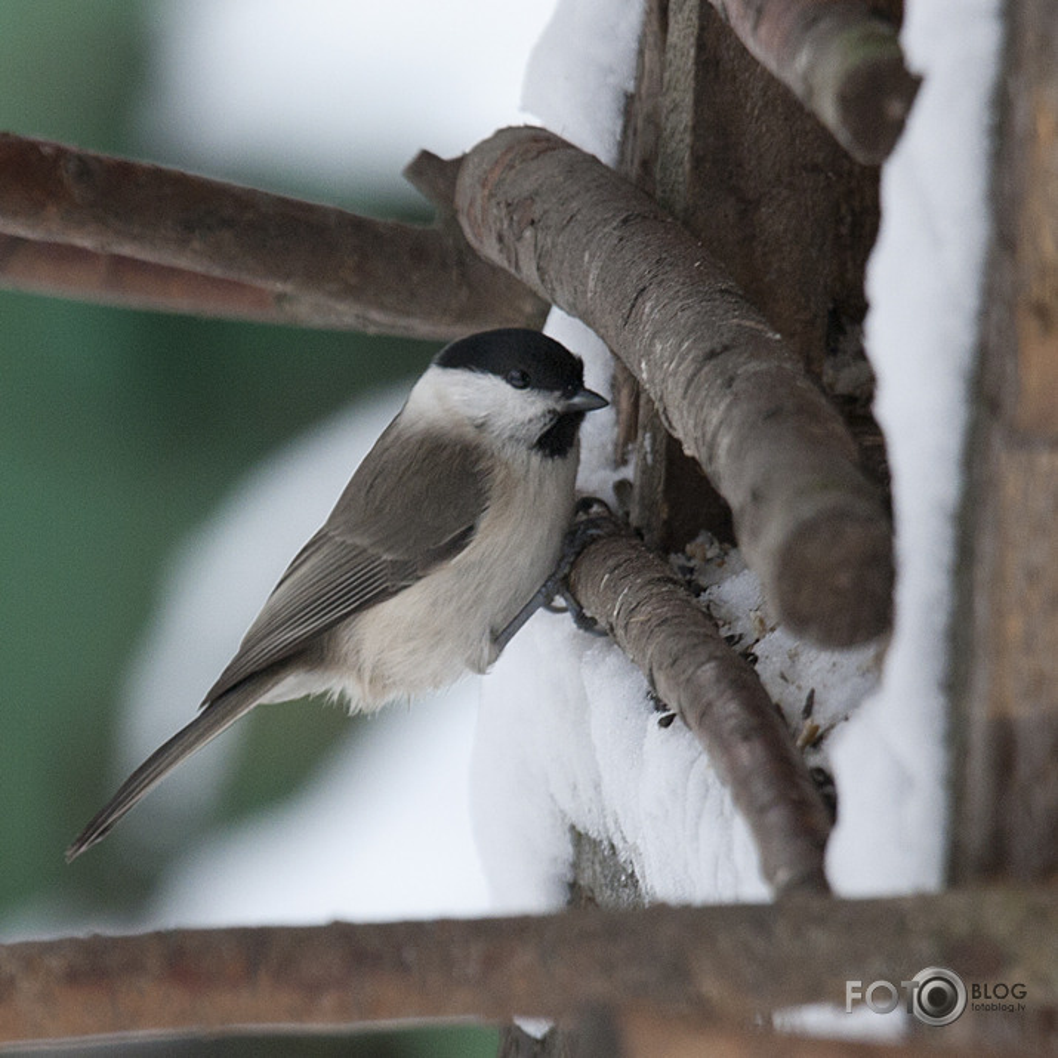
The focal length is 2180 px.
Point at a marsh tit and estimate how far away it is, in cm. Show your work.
Pixel: (413, 551)
Edges: (71, 857), (582, 364)
Size in the image = √((582 - 71)² + (857 - 364)²) = 710 px
Actual size ≈ 11.3 cm
Distance = focal length · actual size / size in the image = 2180 · 11.3 / 710 = 34.7 cm
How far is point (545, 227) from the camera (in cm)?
29.4
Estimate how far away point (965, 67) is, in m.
0.199
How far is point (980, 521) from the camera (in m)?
0.202
